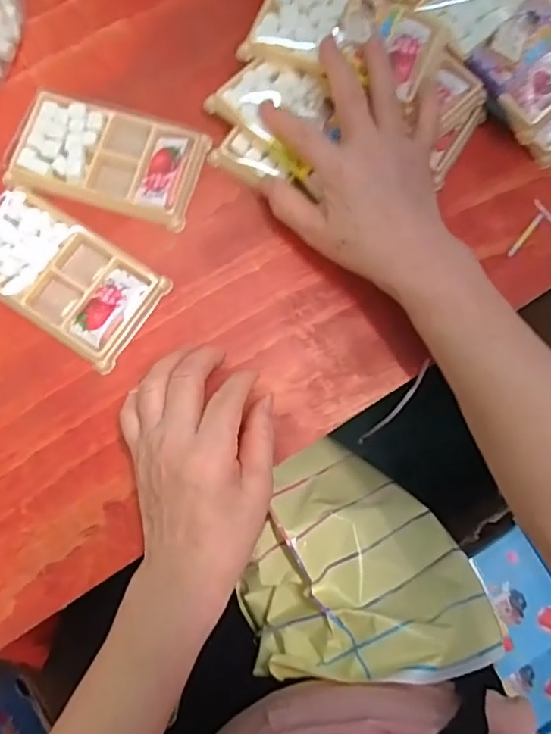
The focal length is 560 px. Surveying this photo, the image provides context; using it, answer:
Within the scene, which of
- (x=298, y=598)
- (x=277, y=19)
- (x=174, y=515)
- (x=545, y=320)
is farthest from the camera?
(x=545, y=320)

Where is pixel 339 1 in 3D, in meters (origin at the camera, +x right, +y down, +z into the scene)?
(0.046, -0.268, 0.400)

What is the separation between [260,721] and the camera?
1.314 feet

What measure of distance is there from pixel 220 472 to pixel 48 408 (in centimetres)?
14.5

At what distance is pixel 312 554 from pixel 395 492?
11.4 centimetres

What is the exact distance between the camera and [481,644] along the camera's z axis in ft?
1.555

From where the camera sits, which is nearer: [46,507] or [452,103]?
[46,507]

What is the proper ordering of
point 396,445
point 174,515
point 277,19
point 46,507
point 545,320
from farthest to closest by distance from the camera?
point 396,445, point 545,320, point 277,19, point 46,507, point 174,515

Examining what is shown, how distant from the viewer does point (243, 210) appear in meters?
0.414

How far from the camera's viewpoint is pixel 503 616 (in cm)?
76.3

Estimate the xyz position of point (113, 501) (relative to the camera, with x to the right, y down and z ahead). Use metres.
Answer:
(-0.109, 0.090, 0.370)

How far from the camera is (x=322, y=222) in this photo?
0.375 m

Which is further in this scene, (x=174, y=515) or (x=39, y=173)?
(x=39, y=173)

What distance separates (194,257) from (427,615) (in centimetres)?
33.6

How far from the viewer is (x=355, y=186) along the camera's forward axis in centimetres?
36.2

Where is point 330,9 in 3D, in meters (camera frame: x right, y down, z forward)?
(0.039, -0.262, 0.400)

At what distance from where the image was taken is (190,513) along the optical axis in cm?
30.3

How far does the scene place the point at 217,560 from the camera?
309 mm

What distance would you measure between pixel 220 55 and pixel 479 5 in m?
0.197

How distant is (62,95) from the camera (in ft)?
1.347

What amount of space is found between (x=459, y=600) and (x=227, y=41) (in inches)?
19.17

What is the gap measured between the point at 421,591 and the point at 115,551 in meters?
0.264

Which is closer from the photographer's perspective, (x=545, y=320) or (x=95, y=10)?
(x=95, y=10)
